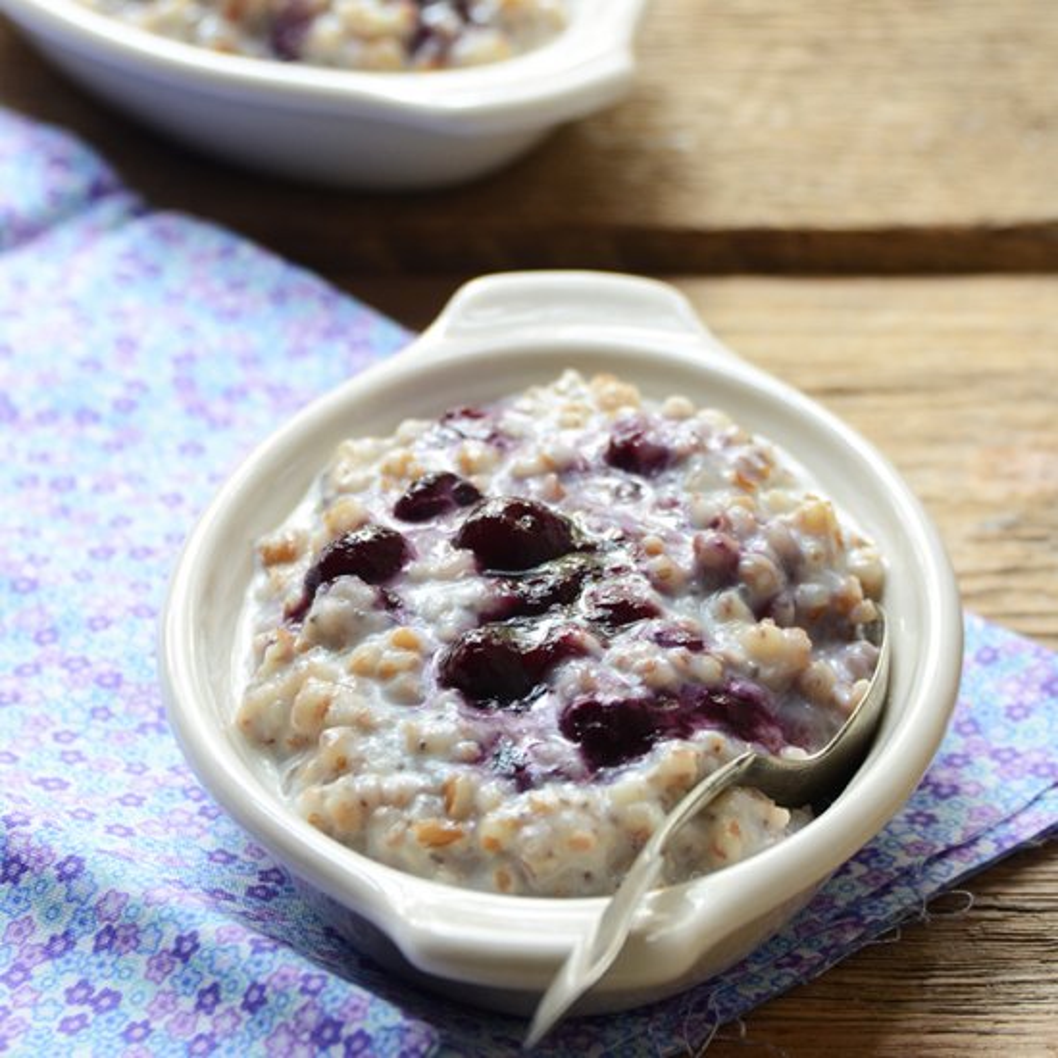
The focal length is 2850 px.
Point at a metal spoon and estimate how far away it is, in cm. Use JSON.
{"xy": [749, 772], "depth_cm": 38.3}
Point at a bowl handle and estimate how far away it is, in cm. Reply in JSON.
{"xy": [568, 310], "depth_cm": 48.2}
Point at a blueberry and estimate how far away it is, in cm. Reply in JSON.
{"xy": [504, 662], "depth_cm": 39.2}
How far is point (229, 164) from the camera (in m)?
0.591
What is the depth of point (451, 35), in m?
0.572
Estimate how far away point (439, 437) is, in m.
0.444
